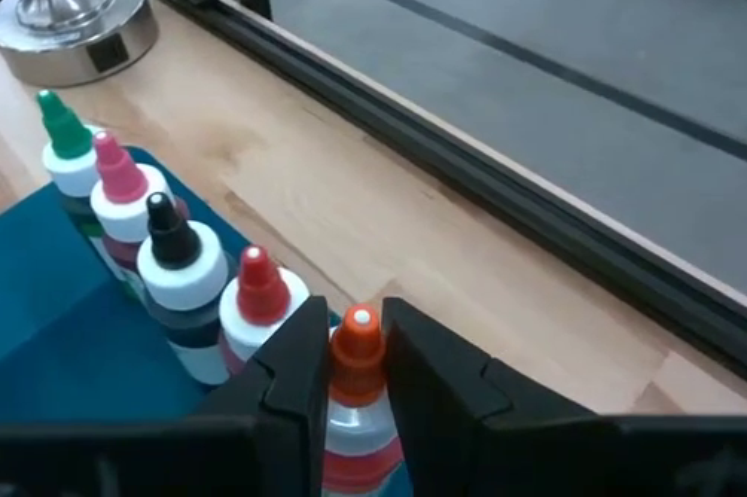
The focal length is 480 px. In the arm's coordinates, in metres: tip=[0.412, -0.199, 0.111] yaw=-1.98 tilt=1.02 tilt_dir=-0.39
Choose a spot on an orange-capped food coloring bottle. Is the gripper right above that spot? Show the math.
Orange-capped food coloring bottle: at (354, 386)
Where the gripper would land: (344, 451)
Gap right in the image ≈ -0.001 m
Gap up in the image ≈ -0.017 m (as if seen from straight overhead; perspective puts the point's pixel above the landing spot)
Image right, in the arm's axes = (cos(yaw), sin(yaw)) = (cos(-1.98), sin(-1.98)) = (-0.398, -0.917)
Image up, in the arm's axes = (-sin(yaw), cos(yaw)) = (0.917, -0.398)
Move = gap right × image right + gap up × image up = -0.001 × (-0.398, -0.917) + (-0.017) × (0.917, -0.398) = (-0.015, 0.008) m
Goal = tip + move = (0.412, -0.199) + (-0.015, 0.008) = (0.397, -0.191) m
Distance to move = √((-0.015)² + 0.008²) = 0.017 m
Lined up (within 0.02 m)? 0.017 < 0.02, so yes
